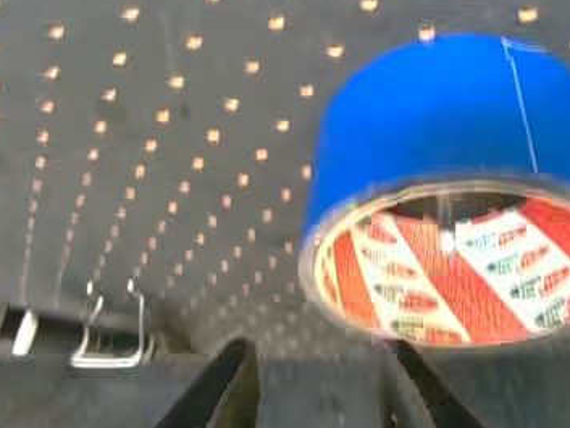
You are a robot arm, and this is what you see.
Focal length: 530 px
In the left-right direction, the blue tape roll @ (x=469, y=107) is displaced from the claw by 34 mm right.
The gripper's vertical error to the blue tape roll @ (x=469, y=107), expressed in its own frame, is 32 mm up.
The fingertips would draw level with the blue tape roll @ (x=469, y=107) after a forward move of 42 mm.
